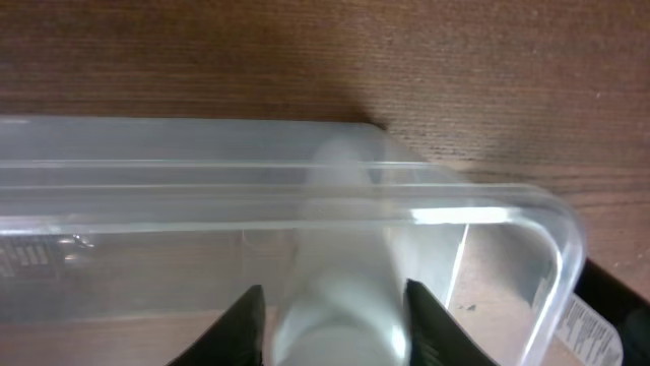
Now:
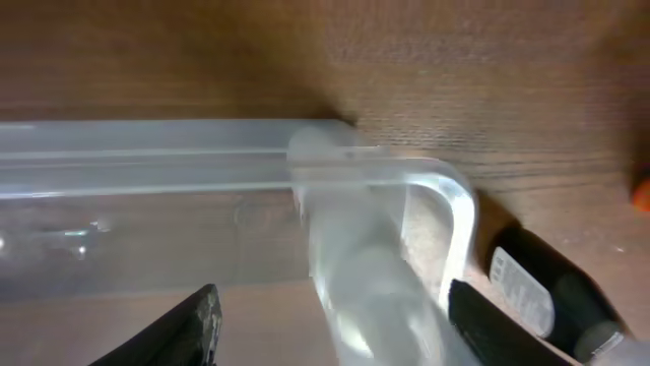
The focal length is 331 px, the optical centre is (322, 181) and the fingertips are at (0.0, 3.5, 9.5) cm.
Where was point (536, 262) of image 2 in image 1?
[602, 296]
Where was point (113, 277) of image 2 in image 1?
[103, 297]
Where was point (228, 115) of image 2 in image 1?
[243, 114]
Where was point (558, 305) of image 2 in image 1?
[628, 347]
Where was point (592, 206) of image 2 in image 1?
[646, 227]
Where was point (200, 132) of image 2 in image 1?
[210, 134]
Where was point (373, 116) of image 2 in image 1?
[417, 120]
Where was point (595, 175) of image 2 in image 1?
out of view
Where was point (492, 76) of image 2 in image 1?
[555, 77]
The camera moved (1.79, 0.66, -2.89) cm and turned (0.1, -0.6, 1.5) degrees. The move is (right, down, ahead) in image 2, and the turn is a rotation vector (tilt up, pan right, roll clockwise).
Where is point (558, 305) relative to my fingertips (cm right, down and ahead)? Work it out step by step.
In image 1: (628, 347)
Lens distortion: small
Corrected for the turn = (628, 347) rotated by (-0.1, 0.6, -1.5) degrees = (639, 341)
Parallax in x = 639 - 558 = 81 px
Pixels from centre = 639 - 322 = 317 px
Depth = (focal length · move right - pixels from centre · move ahead) / parallax = (331 · 1.79 - 317 · (-2.89)) / 81 = (592.49 - (-916.13)) / 81 = 1508.62 / 81 = 18.6 cm
Right of the camera ≈ 13.5 cm
Down from the camera ≈ 7.0 cm
From the fingertips = (right, down, depth) - fingertips = (13.5, 7.0, 18.6) - (0.0, 3.5, 9.5) = (13.5, 3.5, 9.1) cm
If I closed now, would that point be between the fingertips? no
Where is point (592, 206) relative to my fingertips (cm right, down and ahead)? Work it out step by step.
In image 1: (646, 227)
Lens distortion: small
Corrected for the turn = (646, 227) rotated by (-0.1, 0.6, -1.5) degrees = (654, 219)
Parallax in x = 654 - 592 = 62 px
Pixels from centre = 654 - 322 = 332 px
Depth = (focal length · move right - pixels from centre · move ahead) / parallax = (331 · 1.79 - 332 · (-2.89)) / 62 = (592.49 - (-959.48)) / 62 = 1551.97 / 62 = 25.0 cm
Right of the camera ≈ 20.7 cm
Down from the camera ≈ 1.9 cm
From the fingertips = (right, down, depth) - fingertips = (20.7, 1.9, 25.0) - (0.0, 3.5, 9.5) = (20.7, -1.6, 15.5) cm
If I closed now, would that point be between the fingertips? no
